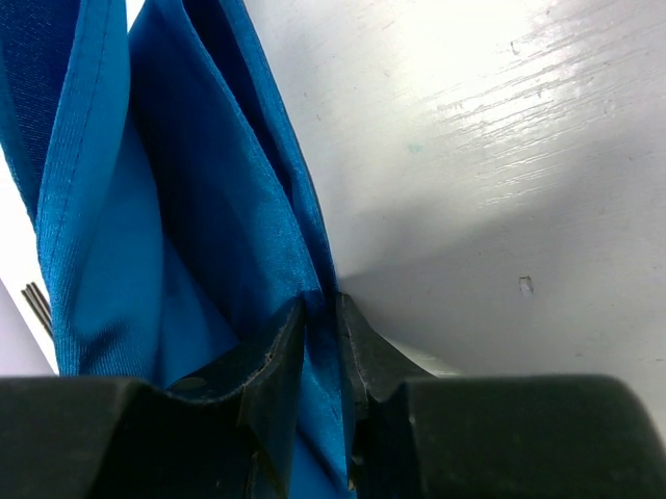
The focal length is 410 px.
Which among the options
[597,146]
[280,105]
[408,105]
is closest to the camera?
[597,146]

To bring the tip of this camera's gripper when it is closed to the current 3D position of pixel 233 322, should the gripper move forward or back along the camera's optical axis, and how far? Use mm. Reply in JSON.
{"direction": "forward", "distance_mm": 25}

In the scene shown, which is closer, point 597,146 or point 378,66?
point 597,146

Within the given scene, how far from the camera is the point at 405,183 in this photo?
11.2cm

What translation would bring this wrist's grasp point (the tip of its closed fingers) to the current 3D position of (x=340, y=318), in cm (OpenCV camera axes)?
(0.7, 0.0, -2.9)

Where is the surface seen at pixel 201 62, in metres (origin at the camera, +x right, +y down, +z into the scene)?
(-0.042, -0.059, 0.127)

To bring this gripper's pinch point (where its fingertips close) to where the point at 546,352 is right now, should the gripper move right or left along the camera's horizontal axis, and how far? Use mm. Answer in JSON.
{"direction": "right", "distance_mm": 60}

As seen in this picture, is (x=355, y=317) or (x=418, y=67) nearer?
(x=418, y=67)

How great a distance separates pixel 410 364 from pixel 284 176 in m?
0.075

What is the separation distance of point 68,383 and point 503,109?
92 mm

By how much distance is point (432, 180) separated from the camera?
0.107m

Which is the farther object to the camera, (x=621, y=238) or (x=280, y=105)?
(x=280, y=105)

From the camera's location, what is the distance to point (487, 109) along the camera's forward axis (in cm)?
9.2

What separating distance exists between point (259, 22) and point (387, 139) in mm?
54

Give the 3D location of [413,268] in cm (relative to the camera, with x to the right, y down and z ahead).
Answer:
(2.3, 0.5, 12.1)

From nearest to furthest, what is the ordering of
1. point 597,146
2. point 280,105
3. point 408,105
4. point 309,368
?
point 597,146 → point 408,105 → point 280,105 → point 309,368

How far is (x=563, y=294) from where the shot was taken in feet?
0.318

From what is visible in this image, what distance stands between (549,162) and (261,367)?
0.075 metres

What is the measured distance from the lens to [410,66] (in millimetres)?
99

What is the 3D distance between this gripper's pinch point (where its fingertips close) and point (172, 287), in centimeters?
6.0

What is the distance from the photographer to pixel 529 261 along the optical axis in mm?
99

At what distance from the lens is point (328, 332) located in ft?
0.479

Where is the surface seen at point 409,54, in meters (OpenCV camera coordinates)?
(0.018, -0.048, 0.098)

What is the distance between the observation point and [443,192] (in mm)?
106

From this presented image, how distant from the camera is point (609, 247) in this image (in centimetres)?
8.7

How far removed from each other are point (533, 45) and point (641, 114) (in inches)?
0.95

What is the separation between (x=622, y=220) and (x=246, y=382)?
8.1 cm
